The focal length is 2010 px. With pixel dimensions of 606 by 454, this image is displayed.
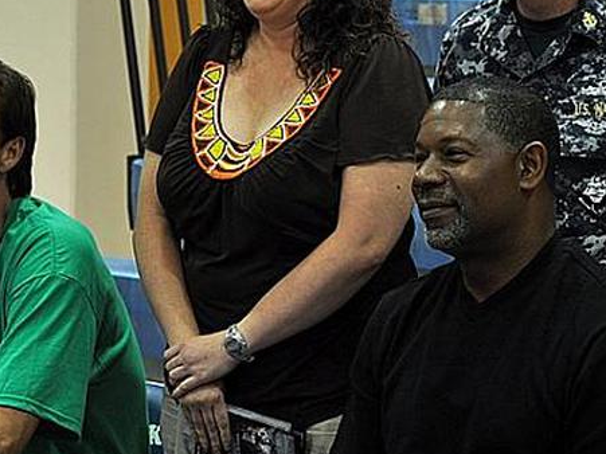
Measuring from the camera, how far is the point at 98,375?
280cm

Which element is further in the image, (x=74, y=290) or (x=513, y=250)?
(x=74, y=290)

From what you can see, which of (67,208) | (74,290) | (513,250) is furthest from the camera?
(67,208)

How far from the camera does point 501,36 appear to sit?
9.00 ft

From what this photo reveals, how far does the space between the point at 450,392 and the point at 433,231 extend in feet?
0.60

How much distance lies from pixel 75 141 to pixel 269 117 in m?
4.60

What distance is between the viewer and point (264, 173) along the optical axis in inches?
110

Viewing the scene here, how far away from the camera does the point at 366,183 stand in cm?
278

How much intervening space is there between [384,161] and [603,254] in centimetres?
34

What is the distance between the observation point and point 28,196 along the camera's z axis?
9.37ft

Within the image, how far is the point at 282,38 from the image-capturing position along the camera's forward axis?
2.89m

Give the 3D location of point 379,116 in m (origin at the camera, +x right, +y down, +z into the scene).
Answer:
(0.11, -0.15, 2.81)

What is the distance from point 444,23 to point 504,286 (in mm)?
3628

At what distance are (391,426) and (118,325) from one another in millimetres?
639

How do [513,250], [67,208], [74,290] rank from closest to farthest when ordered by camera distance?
[513,250], [74,290], [67,208]

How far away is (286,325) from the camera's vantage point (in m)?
2.77

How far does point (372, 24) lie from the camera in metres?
2.89

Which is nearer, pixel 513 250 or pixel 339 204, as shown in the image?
pixel 513 250

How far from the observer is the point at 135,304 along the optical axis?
525cm

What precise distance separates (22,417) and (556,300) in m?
0.75

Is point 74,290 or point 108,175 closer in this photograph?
point 74,290

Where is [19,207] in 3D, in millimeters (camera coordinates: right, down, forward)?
(-395, -27, 2787)

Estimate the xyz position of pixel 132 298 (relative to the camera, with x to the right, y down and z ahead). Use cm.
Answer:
(-45, 19, 527)
